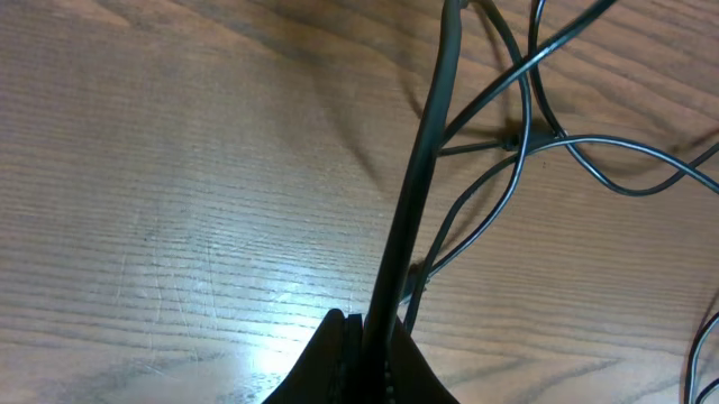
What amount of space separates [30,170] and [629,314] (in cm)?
40.8

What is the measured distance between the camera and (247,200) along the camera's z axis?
0.691 ft

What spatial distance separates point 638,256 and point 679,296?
0.06 meters

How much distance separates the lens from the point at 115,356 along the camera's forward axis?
21.2 centimetres

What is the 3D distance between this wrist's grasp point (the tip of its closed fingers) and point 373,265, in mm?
139

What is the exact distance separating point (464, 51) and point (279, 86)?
0.11 m

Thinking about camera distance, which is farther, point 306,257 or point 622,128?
point 622,128

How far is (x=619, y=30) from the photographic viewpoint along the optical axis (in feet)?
0.78

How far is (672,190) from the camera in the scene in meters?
0.27

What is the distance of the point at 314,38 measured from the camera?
20.2 centimetres

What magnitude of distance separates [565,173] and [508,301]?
0.10 meters

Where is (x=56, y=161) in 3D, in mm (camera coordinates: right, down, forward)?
(-159, -22, 188)

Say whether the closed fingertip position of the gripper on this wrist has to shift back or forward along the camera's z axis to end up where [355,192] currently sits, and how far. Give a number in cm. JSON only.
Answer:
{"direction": "forward", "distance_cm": 12.7}

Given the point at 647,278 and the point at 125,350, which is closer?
the point at 125,350

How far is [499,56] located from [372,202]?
0.12 metres

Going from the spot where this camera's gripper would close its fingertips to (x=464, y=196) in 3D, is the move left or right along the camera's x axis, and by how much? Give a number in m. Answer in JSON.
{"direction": "right", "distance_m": 0.067}

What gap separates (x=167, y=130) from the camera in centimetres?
19.6

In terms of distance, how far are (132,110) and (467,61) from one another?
0.19m

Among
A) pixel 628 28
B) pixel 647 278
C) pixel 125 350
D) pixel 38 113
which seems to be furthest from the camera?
pixel 647 278

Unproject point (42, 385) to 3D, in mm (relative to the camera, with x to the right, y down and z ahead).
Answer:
(-183, 105, 207)

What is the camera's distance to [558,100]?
23.9 centimetres

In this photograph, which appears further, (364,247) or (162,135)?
(364,247)

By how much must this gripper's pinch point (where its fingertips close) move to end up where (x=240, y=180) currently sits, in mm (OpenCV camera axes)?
(-68, -47, 113)

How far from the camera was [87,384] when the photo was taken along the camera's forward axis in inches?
8.34

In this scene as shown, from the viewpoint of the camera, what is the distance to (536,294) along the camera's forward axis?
0.26 m

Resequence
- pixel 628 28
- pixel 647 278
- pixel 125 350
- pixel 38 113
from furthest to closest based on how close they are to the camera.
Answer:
pixel 647 278 → pixel 628 28 → pixel 125 350 → pixel 38 113

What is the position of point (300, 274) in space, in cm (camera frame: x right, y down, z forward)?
(-3.8, 4.4, 22.5)
